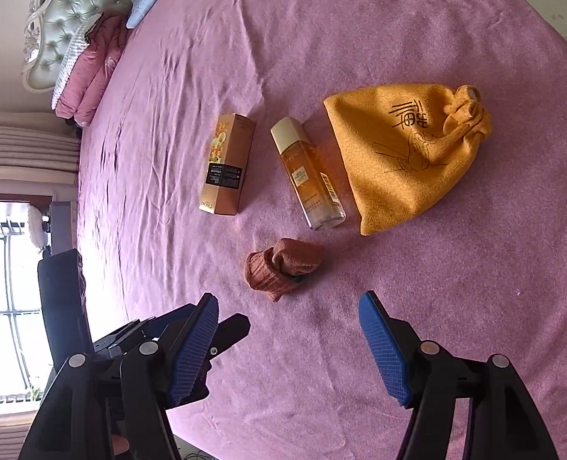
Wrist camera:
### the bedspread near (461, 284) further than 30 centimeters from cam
Nope.

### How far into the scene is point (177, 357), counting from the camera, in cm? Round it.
7 centimeters.

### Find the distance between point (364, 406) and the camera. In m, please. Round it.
0.22 meters.

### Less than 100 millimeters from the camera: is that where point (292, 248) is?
Nope.

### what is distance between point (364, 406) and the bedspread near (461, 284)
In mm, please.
156 millimeters.

